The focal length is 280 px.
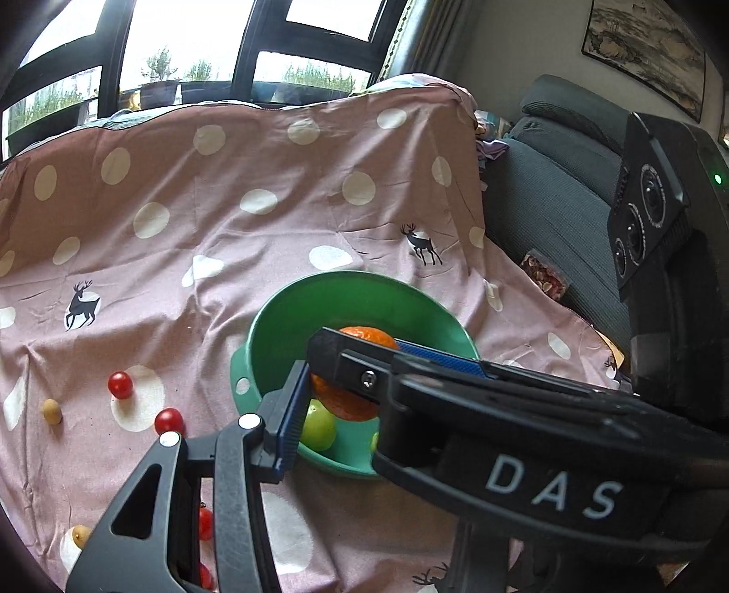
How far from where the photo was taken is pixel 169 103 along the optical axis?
742 millimetres

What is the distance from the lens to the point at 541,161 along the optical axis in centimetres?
64.0

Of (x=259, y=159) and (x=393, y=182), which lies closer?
(x=259, y=159)

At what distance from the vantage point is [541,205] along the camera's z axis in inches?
23.28

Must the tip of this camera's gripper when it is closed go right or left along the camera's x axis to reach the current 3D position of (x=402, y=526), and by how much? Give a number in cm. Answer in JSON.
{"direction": "right", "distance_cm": 3.2}

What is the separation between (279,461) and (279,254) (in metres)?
0.38

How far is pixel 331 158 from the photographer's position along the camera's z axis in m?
0.53

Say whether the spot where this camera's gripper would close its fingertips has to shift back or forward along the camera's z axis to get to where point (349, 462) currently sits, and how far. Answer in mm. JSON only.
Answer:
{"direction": "forward", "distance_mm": 86}

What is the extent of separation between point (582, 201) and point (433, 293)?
0.55 meters

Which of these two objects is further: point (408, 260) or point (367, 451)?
point (408, 260)

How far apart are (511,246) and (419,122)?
0.36 metres

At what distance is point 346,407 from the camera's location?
0.10 meters

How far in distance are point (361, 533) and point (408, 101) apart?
0.75 meters

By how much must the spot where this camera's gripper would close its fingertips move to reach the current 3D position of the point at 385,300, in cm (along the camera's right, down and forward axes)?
(2.3, -3.2, 18.3)

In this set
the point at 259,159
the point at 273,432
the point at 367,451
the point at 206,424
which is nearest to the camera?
the point at 273,432

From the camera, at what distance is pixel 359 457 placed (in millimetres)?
223

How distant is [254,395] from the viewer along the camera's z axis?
6.56 inches

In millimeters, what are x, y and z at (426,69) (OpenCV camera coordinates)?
(266, -995, 893)

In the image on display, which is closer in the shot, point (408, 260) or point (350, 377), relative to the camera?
point (350, 377)

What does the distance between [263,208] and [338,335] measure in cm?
42.8

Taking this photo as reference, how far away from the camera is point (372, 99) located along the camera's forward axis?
53.4cm

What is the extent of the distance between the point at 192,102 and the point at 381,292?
1.21 meters

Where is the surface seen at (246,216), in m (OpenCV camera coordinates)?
(-0.201, -0.138, 0.428)

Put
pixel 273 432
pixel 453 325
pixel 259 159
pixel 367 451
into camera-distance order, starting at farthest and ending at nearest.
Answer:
pixel 259 159, pixel 453 325, pixel 367 451, pixel 273 432

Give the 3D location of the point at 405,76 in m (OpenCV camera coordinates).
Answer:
(0.112, -0.626, 0.602)

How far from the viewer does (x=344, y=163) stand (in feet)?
1.73

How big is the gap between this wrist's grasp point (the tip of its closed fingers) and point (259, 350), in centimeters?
12.1
